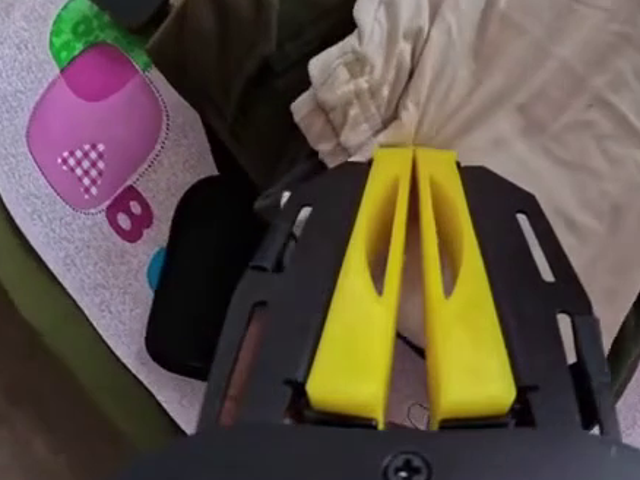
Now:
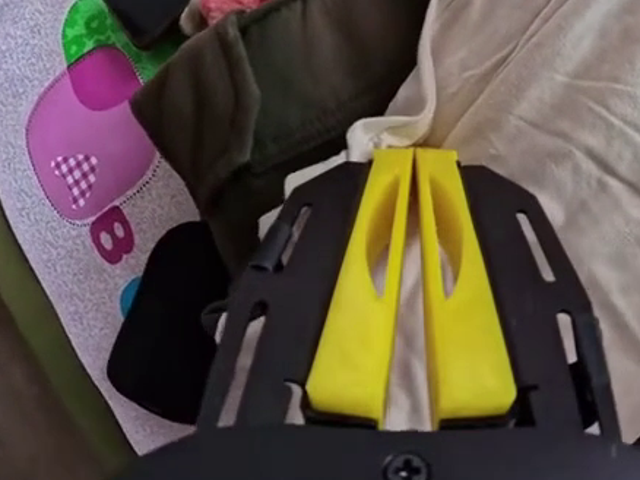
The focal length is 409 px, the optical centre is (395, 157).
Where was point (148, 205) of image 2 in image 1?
[162, 176]
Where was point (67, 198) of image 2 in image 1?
[79, 189]
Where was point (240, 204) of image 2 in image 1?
[268, 106]
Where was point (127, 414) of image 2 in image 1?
[170, 391]
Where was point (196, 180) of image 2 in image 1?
[224, 88]
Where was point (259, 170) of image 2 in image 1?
[280, 69]
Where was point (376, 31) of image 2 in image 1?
out of view
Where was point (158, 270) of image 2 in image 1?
[183, 226]
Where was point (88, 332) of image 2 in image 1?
[118, 319]
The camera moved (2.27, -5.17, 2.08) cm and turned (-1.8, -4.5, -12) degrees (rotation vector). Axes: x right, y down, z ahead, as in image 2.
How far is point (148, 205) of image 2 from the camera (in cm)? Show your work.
In image 1: (162, 176)
Lens distortion: too large to triangulate
Estimated depth ≈ 21.3 cm
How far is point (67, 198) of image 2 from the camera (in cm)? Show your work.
In image 1: (79, 189)
Lens distortion: too large to triangulate
Estimated depth ≈ 20.6 cm
